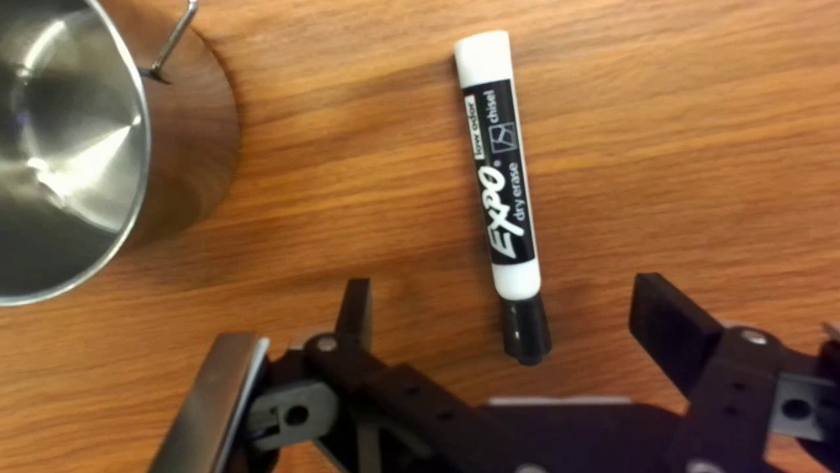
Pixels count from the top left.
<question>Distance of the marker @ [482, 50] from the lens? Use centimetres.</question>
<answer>16 centimetres</answer>
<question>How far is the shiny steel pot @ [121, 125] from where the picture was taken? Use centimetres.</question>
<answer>18 centimetres</answer>
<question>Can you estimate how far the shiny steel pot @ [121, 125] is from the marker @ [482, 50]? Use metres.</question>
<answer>0.14 metres</answer>
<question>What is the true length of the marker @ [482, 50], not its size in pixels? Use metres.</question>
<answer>0.12 metres</answer>
